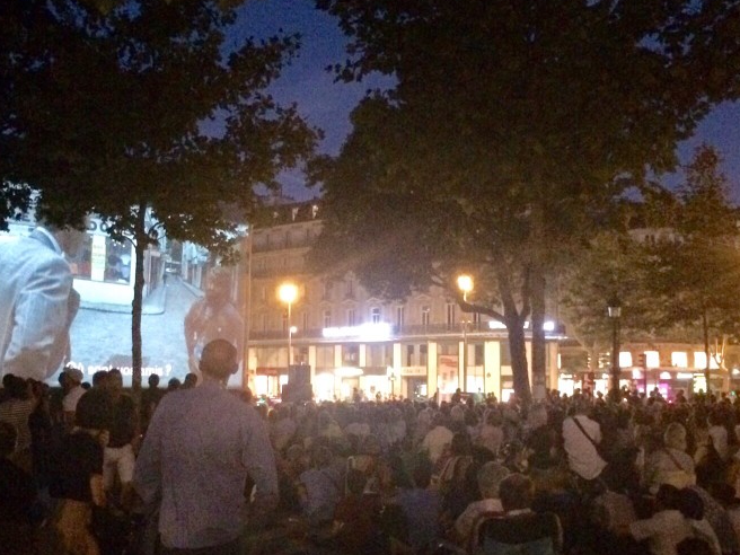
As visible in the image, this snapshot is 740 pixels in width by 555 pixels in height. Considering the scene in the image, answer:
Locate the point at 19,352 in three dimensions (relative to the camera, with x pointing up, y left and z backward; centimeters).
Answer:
(-224, 1041, -2684)

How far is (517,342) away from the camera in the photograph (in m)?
24.4

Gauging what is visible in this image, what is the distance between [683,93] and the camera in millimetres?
14871

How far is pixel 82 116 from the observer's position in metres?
16.5

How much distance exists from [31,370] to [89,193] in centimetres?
1136

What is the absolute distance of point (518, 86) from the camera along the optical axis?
15.0 meters

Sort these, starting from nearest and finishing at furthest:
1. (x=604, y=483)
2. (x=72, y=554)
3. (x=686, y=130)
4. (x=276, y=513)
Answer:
(x=72, y=554) < (x=604, y=483) < (x=276, y=513) < (x=686, y=130)

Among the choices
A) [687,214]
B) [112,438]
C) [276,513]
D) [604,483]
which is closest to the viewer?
[112,438]

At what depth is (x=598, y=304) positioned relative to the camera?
47.8 metres

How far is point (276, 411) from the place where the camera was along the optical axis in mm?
19581

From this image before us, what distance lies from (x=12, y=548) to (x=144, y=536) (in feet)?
6.33

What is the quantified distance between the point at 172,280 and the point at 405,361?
32.5 meters

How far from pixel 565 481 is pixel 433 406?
1620cm

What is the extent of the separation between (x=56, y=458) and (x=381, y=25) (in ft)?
37.4

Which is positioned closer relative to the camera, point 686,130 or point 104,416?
point 104,416

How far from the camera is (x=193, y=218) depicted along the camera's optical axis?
734 inches

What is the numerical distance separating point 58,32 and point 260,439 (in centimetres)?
1365

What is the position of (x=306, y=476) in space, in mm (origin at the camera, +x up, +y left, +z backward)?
(-2553, 817, -11508)

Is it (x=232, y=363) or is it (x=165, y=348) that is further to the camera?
(x=165, y=348)

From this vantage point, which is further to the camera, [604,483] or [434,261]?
[434,261]

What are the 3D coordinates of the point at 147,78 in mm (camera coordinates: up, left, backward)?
(3790, 4255, -17536)

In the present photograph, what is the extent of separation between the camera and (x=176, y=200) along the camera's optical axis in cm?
1804

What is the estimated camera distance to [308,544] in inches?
432
